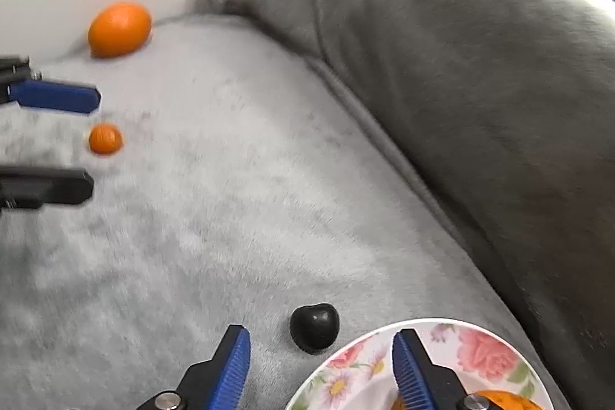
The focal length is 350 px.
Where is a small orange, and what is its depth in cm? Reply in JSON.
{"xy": [106, 139], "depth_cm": 21.9}
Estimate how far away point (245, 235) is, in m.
0.217
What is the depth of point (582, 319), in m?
0.181
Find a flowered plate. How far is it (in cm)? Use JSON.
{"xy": [473, 342], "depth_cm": 18.0}
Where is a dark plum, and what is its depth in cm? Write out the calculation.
Location: (313, 328)
Edges: (290, 333), (339, 325)
Span in pixels = sqrt((339 - 290)^2 + (333 - 325)^2) = 50 px
Real span ≈ 2.7 cm
Depth = focal length * real span / span in pixels = 350 * 2.7 / 50 = 18.9 cm
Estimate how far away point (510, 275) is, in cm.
22.5
